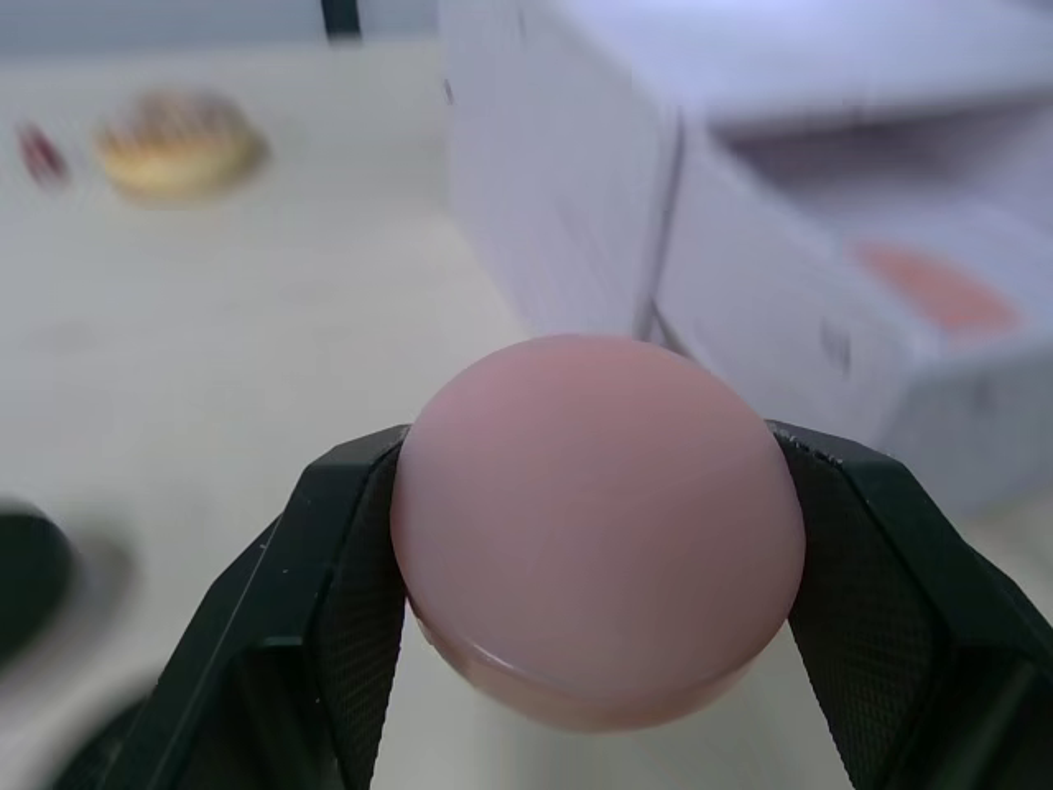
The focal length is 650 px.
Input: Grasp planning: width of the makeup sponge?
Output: 53 mm
